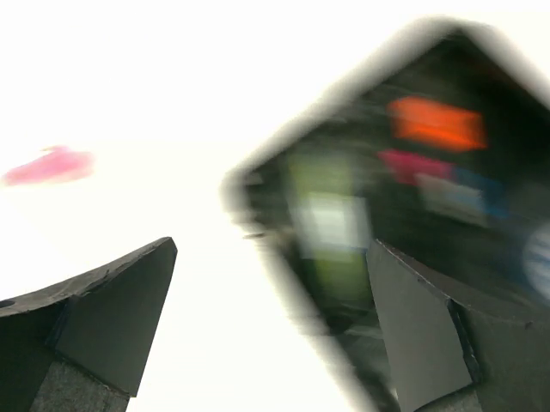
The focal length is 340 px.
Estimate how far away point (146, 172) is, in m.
0.361
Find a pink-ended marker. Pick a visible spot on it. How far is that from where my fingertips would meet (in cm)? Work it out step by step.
Where the fingertips would meet: at (269, 246), depth ≈ 14.9 cm
Pink-ended marker: at (62, 165), depth ≈ 37.9 cm
Forward = object depth - fingertip depth = 37.9 - 14.9 = 23.0 cm
Right of the fingertips ≈ -24.4 cm
Down from the fingertips ≈ -6.3 cm
Total distance = sqrt(forward^2 + right^2 + down^2) = sqrt(23.0^2 + (-24.4)^2 + (-6.3)^2) = 34.1 cm
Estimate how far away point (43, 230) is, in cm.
37.3
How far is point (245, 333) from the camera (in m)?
0.325
